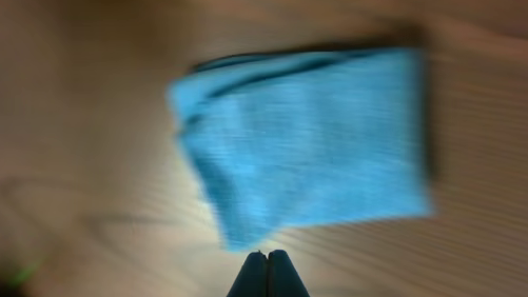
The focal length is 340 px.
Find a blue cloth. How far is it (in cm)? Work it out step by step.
Location: (299, 121)
Opposite edges: (191, 162), (422, 118)
Apparent span = sqrt((422 - 191)^2 + (162 - 118)^2) = 235 px
Actual span: about 16.5 cm
Depth = focal length * actual span / apparent span = 340 * 16.5 / 235 = 23.9 cm
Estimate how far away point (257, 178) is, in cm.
24.8
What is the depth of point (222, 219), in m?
0.269
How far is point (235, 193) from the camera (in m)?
0.257
